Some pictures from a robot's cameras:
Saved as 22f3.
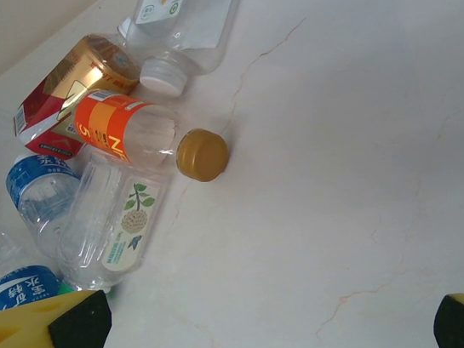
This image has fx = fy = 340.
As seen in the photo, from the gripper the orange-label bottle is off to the left.
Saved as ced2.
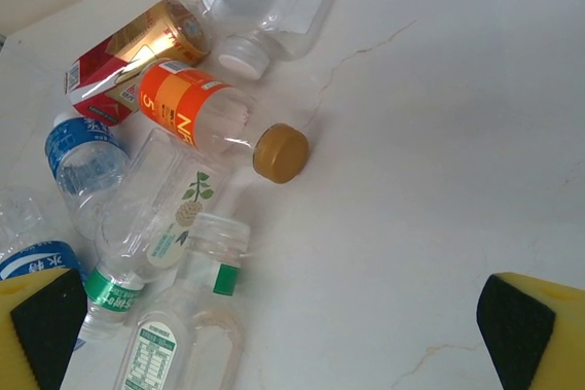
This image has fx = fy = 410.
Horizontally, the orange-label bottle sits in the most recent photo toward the left.
